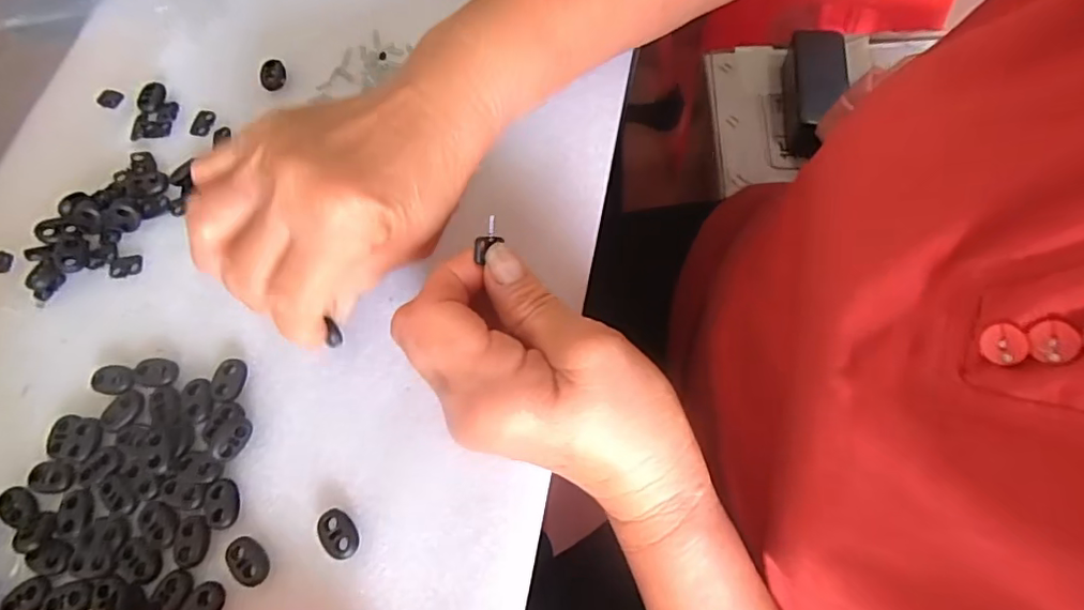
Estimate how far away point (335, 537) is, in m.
0.261
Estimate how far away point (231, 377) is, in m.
0.293
